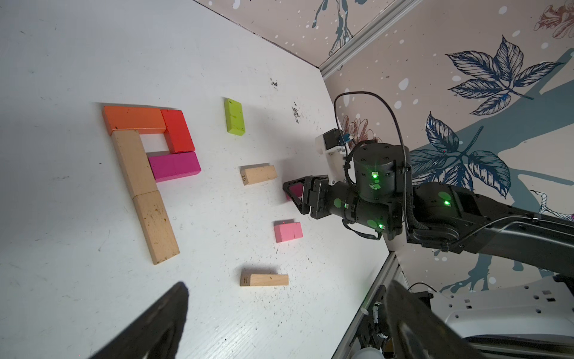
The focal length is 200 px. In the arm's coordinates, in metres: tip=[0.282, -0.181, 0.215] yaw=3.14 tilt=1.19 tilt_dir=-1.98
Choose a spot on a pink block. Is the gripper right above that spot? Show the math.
Pink block: at (178, 165)
Where the gripper would land: (154, 300)
Gap right in the image ~ -0.022 m, after correcting for the viewing angle (in raw pixels, the point is right of the landing spot)
Gap up in the image ~ 0.145 m
Image right, in the arm's axes = (cos(yaw), sin(yaw)) = (cos(3.14), sin(3.14)) = (-1.000, 0.002)
Image up, in the arm's axes = (-sin(yaw), cos(yaw)) = (-0.002, -1.000)
Move = gap right * image right + gap up * image up = -0.022 * (-1.000, 0.002) + 0.145 * (-0.002, -1.000) = (0.022, -0.145) m
Goal = tip + move = (0.282, -0.181) + (0.022, -0.145) = (0.304, -0.326) m
Length of the move = sqrt(0.022**2 + (-0.145)**2) = 0.147 m
Lined up (within 0.02 m)? 0.147 >= 0.02, so no
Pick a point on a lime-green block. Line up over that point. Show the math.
Lime-green block: at (234, 111)
Where the gripper would land: (154, 300)
Gap right in the image ~ 0.040 m
Gap up in the image ~ 0.285 m
Image right, in the arm's axes = (cos(yaw), sin(yaw)) = (cos(3.14), sin(3.14)) = (-1.000, 0.002)
Image up, in the arm's axes = (-sin(yaw), cos(yaw)) = (-0.002, -1.000)
Move = gap right * image right + gap up * image up = 0.040 * (-1.000, 0.002) + 0.285 * (-0.002, -1.000) = (-0.041, -0.285) m
Goal = tip + move = (0.282, -0.181) + (-0.041, -0.285) = (0.241, -0.466) m
Length of the move = sqrt((-0.041)**2 + (-0.285)**2) = 0.288 m
Already lined up (within 0.02 m)? 0.288 >= 0.02, so no
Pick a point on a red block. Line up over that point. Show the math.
Red block: at (178, 138)
Where the gripper would land: (154, 300)
Gap right in the image ~ -0.032 m, after correcting for the viewing angle (in raw pixels, the point is right of the landing spot)
Gap up in the image ~ 0.181 m
Image right, in the arm's axes = (cos(yaw), sin(yaw)) = (cos(3.14), sin(3.14)) = (-1.000, 0.002)
Image up, in the arm's axes = (-sin(yaw), cos(yaw)) = (-0.002, -1.000)
Move = gap right * image right + gap up * image up = -0.032 * (-1.000, 0.002) + 0.181 * (-0.002, -1.000) = (0.032, -0.181) m
Goal = tip + move = (0.282, -0.181) + (0.032, -0.181) = (0.314, -0.362) m
Length of the move = sqrt(0.032**2 + (-0.181)**2) = 0.184 m
Already lined up (within 0.02 m)? 0.184 >= 0.02, so no
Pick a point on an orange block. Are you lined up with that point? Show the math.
Orange block: at (142, 118)
Where the gripper would land: (154, 300)
Gap right in the image ~ -0.077 m
Gap up in the image ~ 0.184 m
Image right, in the arm's axes = (cos(yaw), sin(yaw)) = (cos(3.14), sin(3.14)) = (-1.000, 0.002)
Image up, in the arm's axes = (-sin(yaw), cos(yaw)) = (-0.002, -1.000)
Move = gap right * image right + gap up * image up = -0.077 * (-1.000, 0.002) + 0.184 * (-0.002, -1.000) = (0.077, -0.184) m
Goal = tip + move = (0.282, -0.181) + (0.077, -0.184) = (0.359, -0.365) m
Length of the move = sqrt(0.077**2 + (-0.184)**2) = 0.199 m
Lined up (within 0.02 m)? 0.199 >= 0.02, so no
